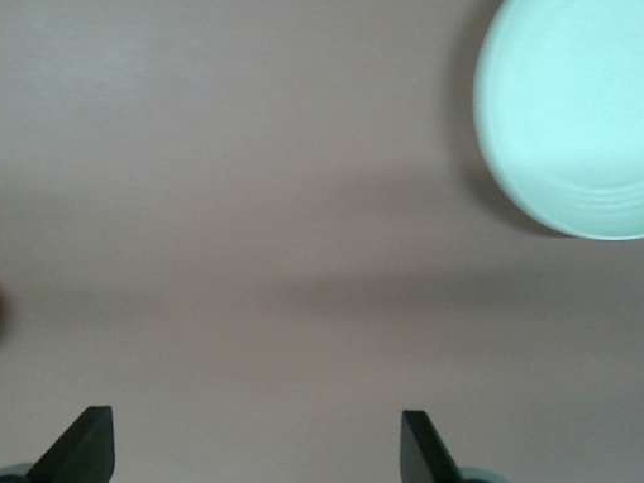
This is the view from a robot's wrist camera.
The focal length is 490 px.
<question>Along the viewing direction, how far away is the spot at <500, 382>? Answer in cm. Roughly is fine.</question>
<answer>44</answer>
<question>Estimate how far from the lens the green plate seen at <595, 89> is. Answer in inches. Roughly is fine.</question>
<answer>15</answer>
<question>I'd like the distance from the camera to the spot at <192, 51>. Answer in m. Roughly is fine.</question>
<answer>0.37</answer>
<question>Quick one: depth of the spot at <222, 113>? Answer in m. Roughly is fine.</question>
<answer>0.38</answer>
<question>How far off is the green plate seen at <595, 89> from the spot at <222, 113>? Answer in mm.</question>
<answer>282</answer>
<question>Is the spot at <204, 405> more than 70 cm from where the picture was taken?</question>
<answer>No.</answer>
